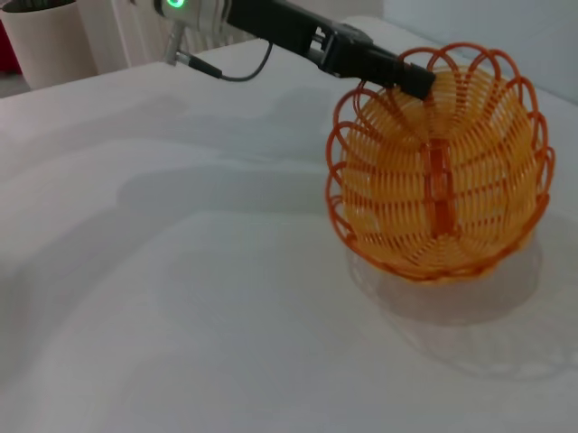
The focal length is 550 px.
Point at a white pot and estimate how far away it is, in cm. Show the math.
Pixel: (46, 41)
Opposite edges: (14, 50), (84, 28)
Size in pixels = √((84 − 14)² + (50 − 28)²) = 73 px
Physical size ≈ 21.0 cm
Depth = focal length × physical size / size in pixels = 550 × 21.0 / 73 = 158.2 cm
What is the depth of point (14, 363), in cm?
32.5
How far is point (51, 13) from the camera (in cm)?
151.0
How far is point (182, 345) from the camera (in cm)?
32.4
